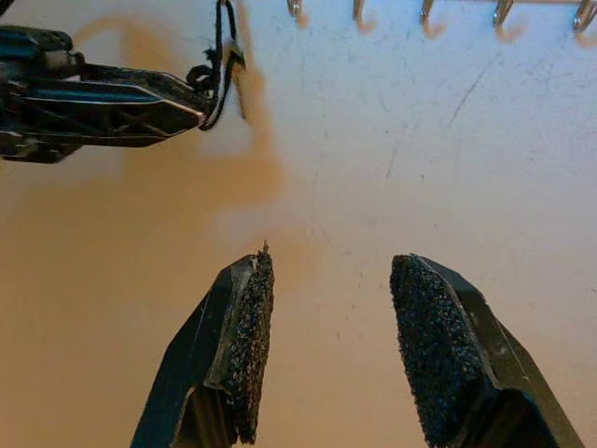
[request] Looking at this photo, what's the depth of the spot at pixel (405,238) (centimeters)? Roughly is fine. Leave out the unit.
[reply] 28
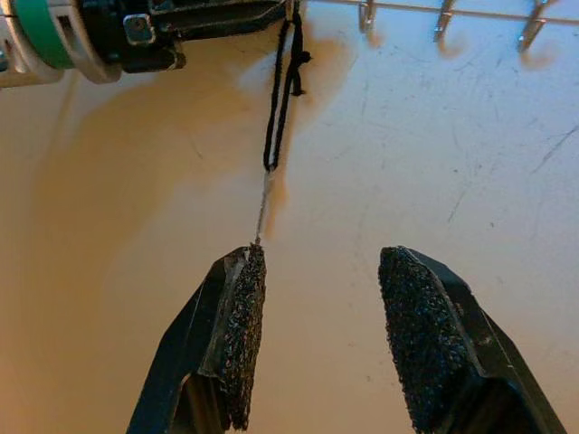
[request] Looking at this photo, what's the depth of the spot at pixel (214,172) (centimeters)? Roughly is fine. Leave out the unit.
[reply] 27
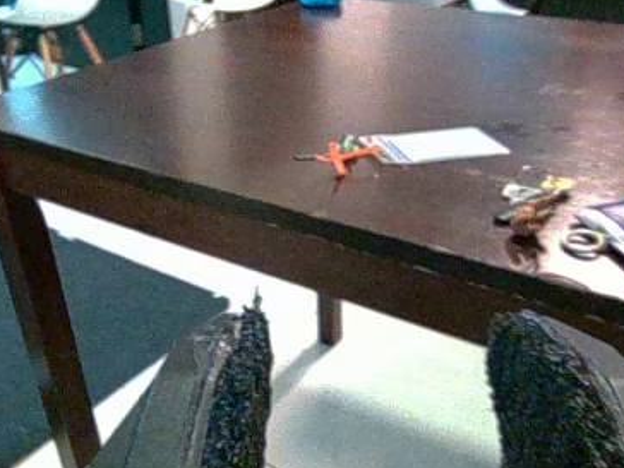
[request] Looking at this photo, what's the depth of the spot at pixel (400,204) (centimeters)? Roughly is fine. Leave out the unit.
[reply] 45
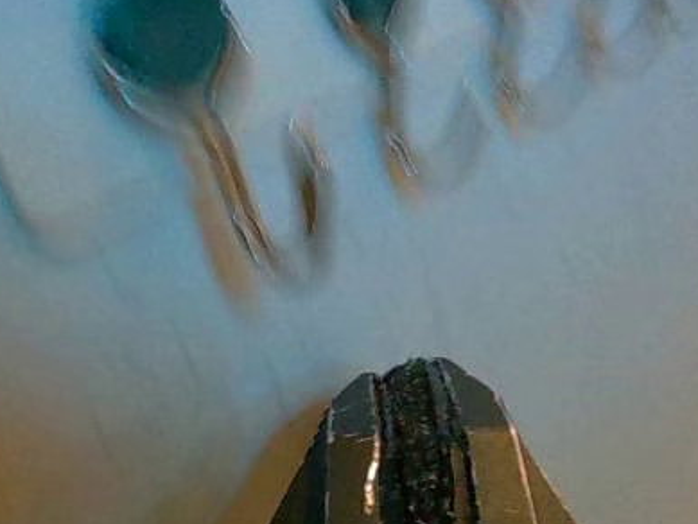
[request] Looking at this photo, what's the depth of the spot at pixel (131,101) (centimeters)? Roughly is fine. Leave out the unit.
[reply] 9
